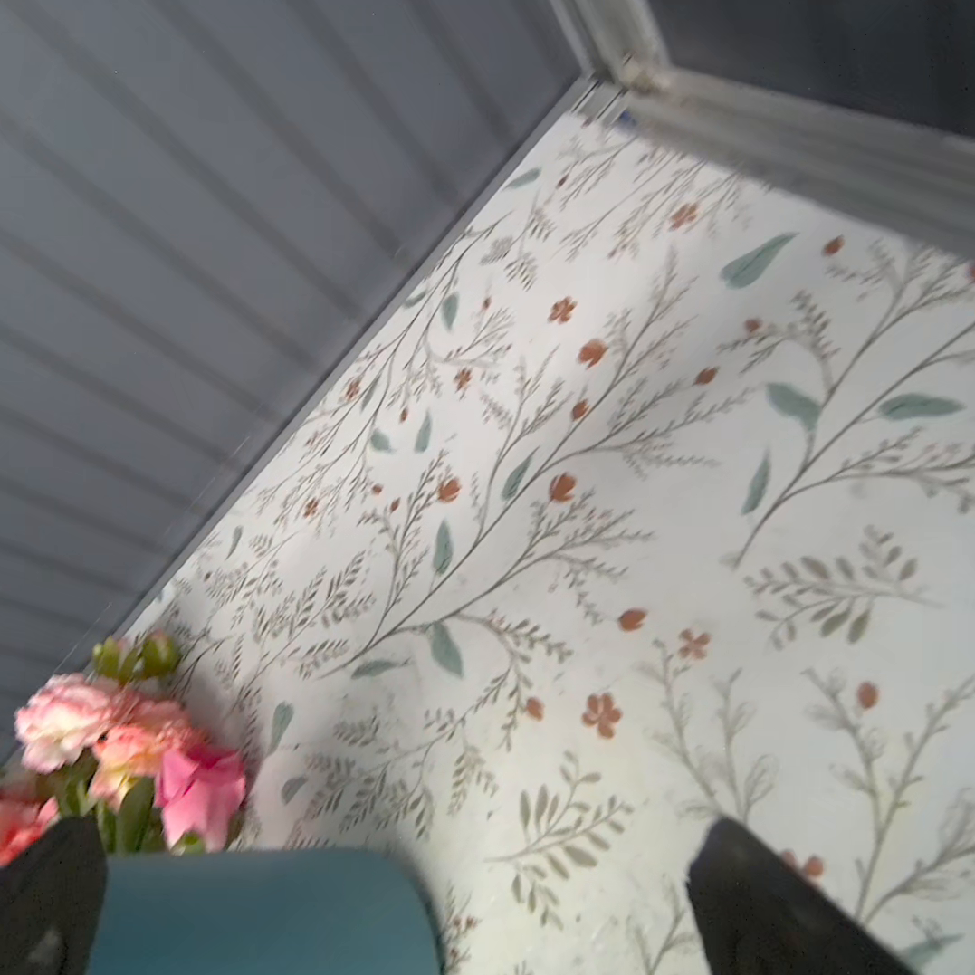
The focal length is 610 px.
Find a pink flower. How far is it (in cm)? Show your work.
Pixel: (198, 799)
Edge pixels: (157, 792), (242, 801)
Span in pixels = √((242 − 157)² + (801 − 792)²) = 85 px
Real span ≈ 4.7 cm
Depth = focal length × real span ÷ span in pixels = 610 × 4.7 ÷ 85 = 33.7 cm
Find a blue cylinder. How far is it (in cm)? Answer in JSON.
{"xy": [259, 954], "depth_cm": 20.0}
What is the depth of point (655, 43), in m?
0.41
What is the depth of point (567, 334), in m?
0.35
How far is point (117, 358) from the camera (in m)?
0.45
